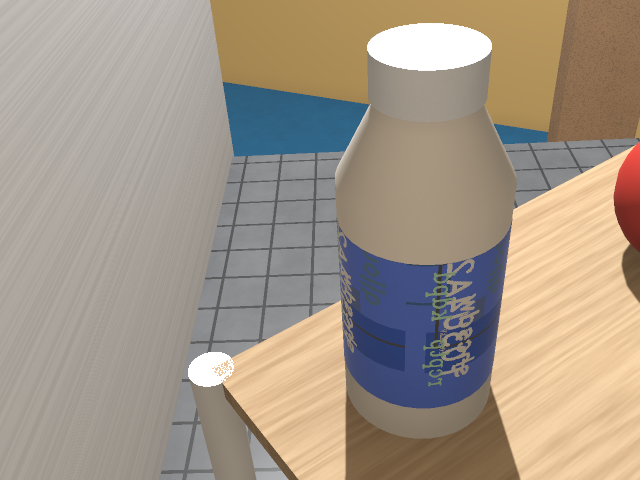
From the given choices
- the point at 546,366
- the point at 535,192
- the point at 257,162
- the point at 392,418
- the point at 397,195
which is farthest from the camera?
the point at 257,162

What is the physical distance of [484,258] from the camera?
0.18 m

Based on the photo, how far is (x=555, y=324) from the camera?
25.7 cm

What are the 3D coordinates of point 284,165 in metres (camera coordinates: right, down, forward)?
(-0.050, -0.104, 0.964)

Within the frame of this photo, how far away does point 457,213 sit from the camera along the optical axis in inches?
6.68

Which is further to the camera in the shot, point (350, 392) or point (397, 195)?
point (350, 392)

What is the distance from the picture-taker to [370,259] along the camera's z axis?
18.4cm

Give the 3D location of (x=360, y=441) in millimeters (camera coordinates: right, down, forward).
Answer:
(13, 65, 221)

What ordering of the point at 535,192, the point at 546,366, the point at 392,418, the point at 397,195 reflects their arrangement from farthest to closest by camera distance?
1. the point at 535,192
2. the point at 546,366
3. the point at 392,418
4. the point at 397,195

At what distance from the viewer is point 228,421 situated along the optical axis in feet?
0.84

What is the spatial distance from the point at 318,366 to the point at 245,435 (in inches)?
1.89

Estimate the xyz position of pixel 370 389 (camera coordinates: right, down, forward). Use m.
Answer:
(0.016, 0.047, 0.216)

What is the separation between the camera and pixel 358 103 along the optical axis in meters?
2.77

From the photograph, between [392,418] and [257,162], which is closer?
[392,418]

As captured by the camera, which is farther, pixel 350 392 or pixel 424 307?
pixel 350 392

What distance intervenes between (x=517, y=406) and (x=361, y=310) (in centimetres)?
7.0

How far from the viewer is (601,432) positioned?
21.8cm

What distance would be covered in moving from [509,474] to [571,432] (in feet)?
0.09

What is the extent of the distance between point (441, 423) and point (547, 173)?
0.75m

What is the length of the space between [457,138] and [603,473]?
115 mm

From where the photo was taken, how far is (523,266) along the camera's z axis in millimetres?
285

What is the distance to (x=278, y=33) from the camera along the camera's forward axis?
2758 mm
